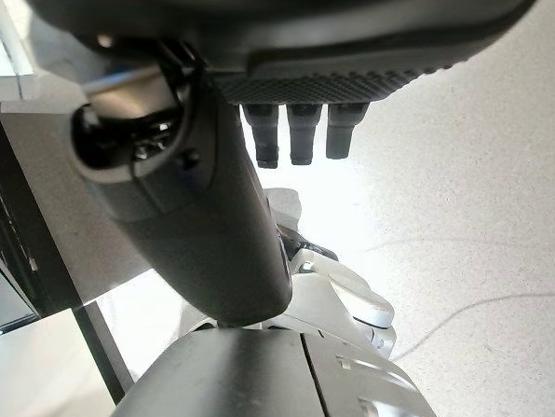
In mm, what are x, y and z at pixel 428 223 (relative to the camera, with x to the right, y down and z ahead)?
(332, 32, 621)

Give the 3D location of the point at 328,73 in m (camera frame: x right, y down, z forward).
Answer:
(0.012, -0.031, 0.065)

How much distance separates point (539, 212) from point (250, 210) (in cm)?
77.1

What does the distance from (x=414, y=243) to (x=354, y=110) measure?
0.578 metres

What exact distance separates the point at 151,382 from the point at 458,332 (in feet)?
2.328

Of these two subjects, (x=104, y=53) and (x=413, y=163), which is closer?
(x=104, y=53)

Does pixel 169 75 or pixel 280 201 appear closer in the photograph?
pixel 169 75

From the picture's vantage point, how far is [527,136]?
23.84 inches

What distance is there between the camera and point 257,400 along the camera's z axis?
2.97 inches

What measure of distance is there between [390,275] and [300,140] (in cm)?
55.5

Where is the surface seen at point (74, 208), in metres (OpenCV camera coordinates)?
(-0.483, 0.000, 0.666)

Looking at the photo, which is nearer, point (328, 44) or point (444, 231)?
point (328, 44)

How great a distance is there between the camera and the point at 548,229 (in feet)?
1.951

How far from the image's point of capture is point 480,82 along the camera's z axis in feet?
2.029

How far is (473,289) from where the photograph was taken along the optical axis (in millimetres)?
609

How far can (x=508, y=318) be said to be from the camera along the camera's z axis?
0.598m

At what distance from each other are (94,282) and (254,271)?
0.737 meters

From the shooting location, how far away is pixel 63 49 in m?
0.045

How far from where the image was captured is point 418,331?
621 mm

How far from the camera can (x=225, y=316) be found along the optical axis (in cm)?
8.6

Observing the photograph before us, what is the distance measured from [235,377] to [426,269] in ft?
2.106
